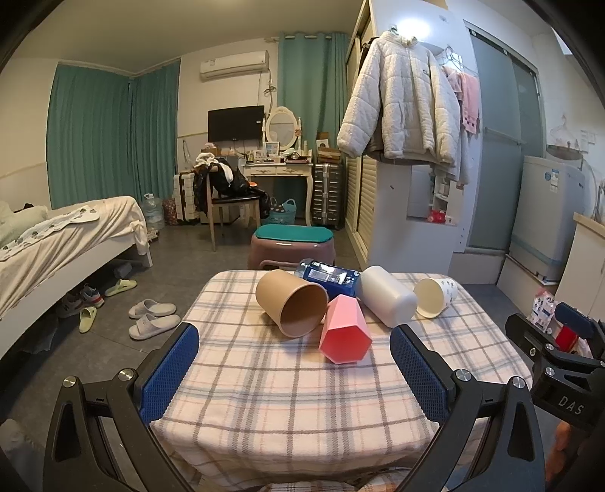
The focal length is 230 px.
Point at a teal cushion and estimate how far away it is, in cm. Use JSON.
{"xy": [272, 231], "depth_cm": 93.6}
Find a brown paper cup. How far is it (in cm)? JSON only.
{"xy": [299, 308], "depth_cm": 38.9}
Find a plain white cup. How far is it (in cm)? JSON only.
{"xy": [435, 294], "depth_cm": 34.4}
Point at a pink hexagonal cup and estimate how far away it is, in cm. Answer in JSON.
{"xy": [345, 342], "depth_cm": 27.2}
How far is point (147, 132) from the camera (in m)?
2.614
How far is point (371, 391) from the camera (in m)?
0.240
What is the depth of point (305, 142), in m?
2.447
